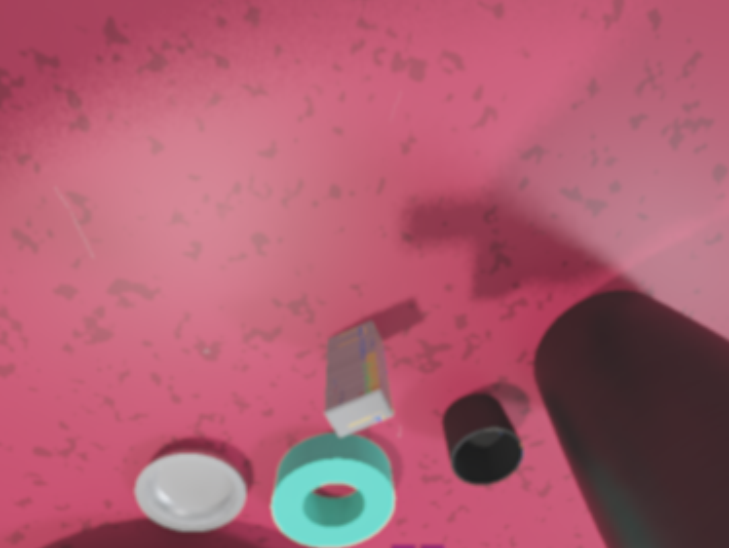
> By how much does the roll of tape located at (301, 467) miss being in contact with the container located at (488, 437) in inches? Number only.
1.3
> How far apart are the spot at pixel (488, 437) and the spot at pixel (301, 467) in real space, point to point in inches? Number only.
3.8
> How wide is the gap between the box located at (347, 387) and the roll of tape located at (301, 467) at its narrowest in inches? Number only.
1.7
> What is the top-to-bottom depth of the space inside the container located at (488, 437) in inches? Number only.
0.9
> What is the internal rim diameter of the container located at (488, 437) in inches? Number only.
1.3
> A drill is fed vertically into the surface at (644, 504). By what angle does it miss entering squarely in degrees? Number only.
88
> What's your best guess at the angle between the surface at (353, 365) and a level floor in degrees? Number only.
90
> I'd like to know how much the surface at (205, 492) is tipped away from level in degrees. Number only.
0
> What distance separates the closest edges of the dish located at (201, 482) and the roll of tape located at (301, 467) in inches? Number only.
0.6
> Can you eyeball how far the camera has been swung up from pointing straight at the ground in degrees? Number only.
24
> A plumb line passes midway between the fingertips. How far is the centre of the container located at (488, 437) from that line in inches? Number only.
2.9
